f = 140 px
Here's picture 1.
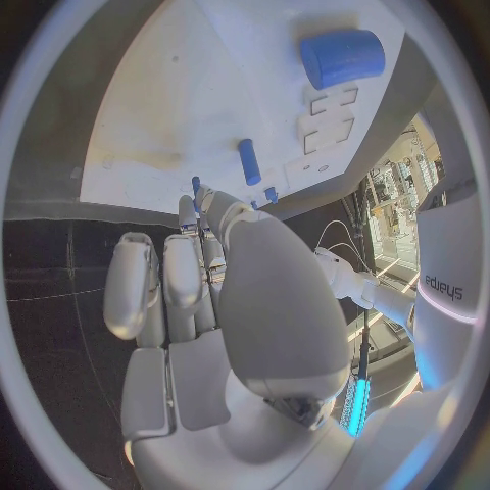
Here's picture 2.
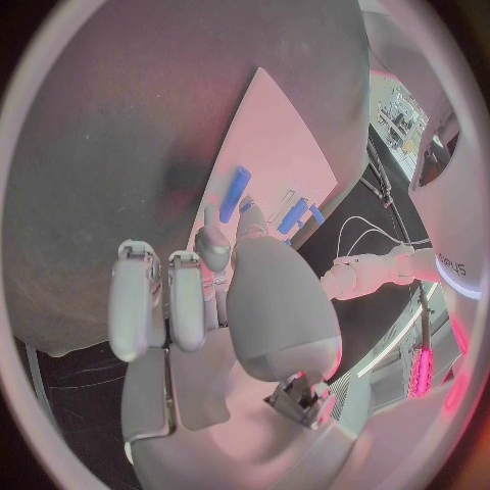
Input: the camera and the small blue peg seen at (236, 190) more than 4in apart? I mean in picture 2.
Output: Yes.
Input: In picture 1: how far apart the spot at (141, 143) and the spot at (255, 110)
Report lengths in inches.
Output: 4.6
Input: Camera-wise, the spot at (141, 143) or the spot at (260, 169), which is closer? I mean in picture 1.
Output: spot at (141, 143)
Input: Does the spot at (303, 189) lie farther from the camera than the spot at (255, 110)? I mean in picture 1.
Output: Yes.
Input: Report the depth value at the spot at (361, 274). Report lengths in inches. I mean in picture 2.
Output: 12.4
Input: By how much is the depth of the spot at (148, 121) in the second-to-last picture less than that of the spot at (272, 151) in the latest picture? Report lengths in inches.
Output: 1.6
